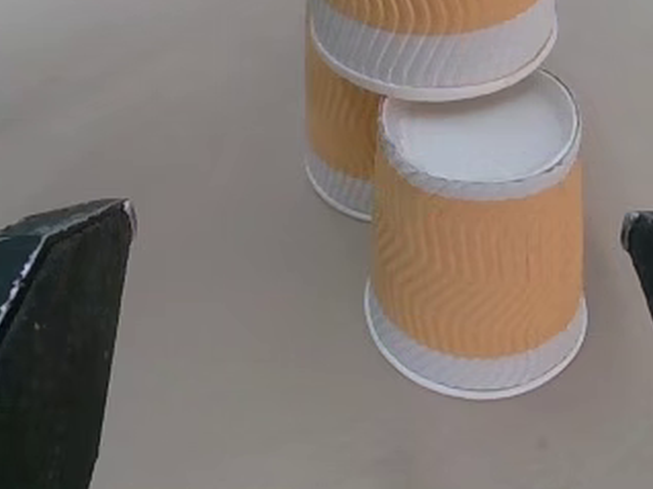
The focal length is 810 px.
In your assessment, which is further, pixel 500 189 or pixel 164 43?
pixel 164 43

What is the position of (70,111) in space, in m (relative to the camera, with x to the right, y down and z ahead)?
(-0.115, -0.060, 0.357)

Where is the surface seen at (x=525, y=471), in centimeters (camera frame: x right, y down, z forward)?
(5.6, 6.3, 23.1)

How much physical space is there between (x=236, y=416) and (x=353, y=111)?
10.5cm

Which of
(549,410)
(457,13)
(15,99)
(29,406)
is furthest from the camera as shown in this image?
(15,99)

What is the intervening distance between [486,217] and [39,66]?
26.2 cm

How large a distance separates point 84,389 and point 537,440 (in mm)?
181

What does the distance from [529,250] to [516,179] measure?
0.076 feet

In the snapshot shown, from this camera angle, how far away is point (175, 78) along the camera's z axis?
1.201 feet

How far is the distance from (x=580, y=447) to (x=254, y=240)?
132mm

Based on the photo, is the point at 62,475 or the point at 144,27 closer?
the point at 62,475

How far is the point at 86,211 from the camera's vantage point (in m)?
0.09

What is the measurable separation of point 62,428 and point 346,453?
0.17 meters

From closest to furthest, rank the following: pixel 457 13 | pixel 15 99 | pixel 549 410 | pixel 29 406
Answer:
pixel 29 406
pixel 457 13
pixel 549 410
pixel 15 99

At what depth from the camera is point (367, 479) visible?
0.769 feet

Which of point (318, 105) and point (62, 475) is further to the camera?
point (318, 105)

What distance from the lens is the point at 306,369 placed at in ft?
0.85

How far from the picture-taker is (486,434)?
24.0cm

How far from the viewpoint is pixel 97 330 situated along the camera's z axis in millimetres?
87

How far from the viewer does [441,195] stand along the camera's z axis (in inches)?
8.13

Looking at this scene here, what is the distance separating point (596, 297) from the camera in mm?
265

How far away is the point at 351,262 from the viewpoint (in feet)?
0.94

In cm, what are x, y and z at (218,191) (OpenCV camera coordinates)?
(-4.3, -2.1, 31.7)
